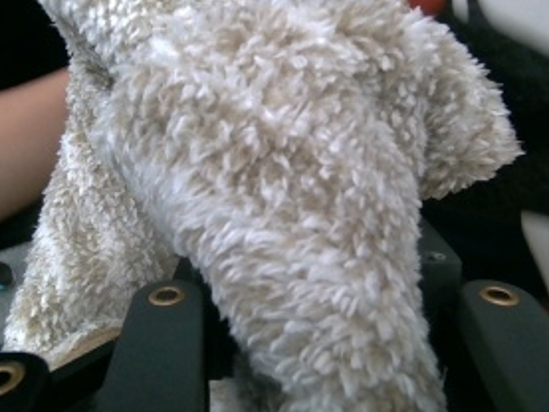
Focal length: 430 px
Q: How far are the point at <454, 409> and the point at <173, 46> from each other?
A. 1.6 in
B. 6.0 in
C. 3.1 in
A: C
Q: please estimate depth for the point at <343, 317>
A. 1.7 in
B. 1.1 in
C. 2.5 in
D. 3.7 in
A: C
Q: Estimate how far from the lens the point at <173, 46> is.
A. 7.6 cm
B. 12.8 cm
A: A
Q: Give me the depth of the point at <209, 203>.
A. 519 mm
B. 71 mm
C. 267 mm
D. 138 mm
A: B
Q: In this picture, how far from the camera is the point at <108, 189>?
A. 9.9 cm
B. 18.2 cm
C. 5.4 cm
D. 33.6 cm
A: A
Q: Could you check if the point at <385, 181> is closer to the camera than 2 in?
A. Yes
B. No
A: B
